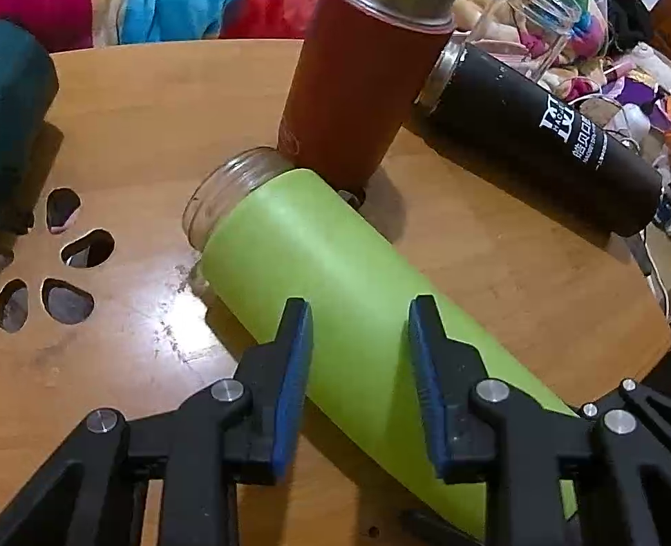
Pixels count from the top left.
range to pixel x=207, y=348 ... 0.174 m
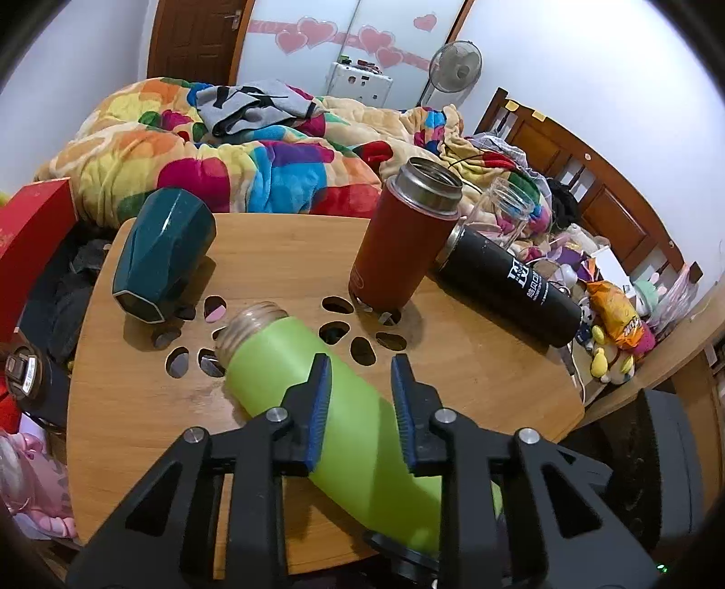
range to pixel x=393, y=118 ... 0.913 m
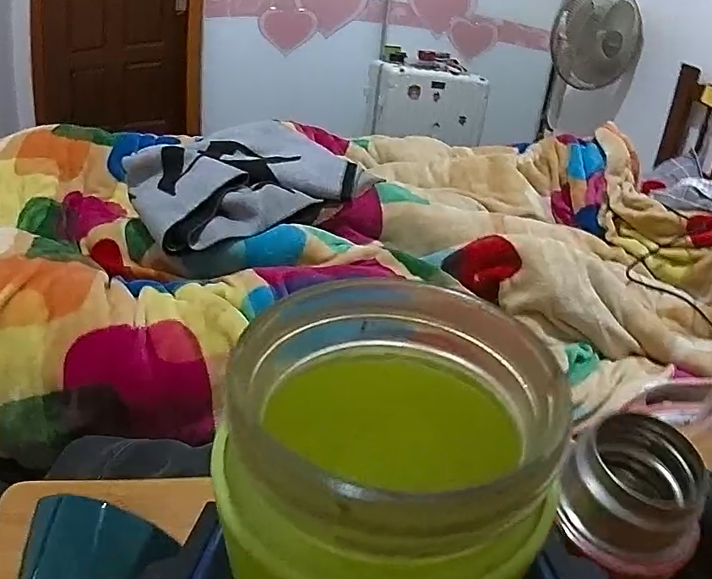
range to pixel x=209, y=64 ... 1.877 m
